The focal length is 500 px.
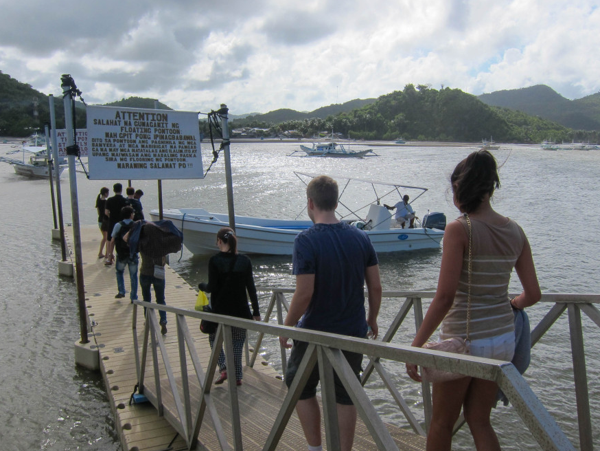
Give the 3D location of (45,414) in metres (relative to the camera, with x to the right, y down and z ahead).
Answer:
(-3.15, 2.33, 6.27)

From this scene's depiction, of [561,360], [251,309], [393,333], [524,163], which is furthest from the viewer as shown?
[524,163]

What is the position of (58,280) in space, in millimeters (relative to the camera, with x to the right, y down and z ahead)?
(-6092, 1397, 12763)

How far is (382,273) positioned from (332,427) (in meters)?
13.4

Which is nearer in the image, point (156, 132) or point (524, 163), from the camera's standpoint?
point (156, 132)

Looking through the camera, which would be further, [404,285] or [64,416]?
[404,285]

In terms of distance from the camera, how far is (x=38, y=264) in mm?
14495

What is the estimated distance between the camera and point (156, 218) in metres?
17.1

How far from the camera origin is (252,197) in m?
33.9

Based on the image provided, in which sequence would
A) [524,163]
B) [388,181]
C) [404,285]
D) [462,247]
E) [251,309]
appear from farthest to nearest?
[524,163] > [388,181] > [404,285] > [251,309] > [462,247]

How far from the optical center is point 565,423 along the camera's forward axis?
21.4ft

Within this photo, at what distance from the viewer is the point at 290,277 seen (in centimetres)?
1440

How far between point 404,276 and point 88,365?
9933 millimetres

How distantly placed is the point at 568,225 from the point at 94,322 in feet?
69.0

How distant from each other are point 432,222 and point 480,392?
1662cm

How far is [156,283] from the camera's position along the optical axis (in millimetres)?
7072

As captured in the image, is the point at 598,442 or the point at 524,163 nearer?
the point at 598,442

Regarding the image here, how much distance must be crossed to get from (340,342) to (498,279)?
2.50 ft

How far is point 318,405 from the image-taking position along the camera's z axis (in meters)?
2.90

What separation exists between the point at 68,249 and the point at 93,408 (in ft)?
32.7

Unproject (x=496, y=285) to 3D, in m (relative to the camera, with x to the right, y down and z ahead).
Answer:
(0.86, 0.26, 2.14)

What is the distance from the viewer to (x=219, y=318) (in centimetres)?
314

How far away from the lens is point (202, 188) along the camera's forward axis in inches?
1558
